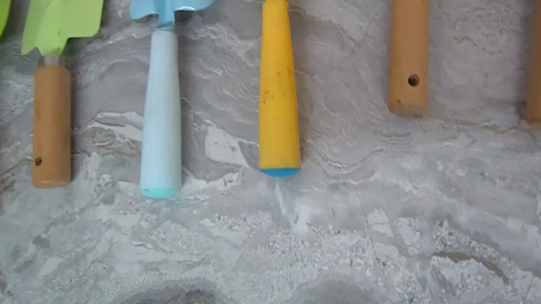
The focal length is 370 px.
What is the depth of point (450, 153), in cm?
22.5
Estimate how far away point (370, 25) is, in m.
0.253
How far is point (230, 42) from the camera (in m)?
0.270
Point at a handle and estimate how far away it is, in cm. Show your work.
Pixel: (161, 146)
Edges: (160, 29), (160, 197)
Size in the image = 197 - 29 = 168 px
Physical size: about 10.4 cm
Distance from the camera = focal length * physical size / size in the image = 370 * 10.4 / 168 = 22.9 cm
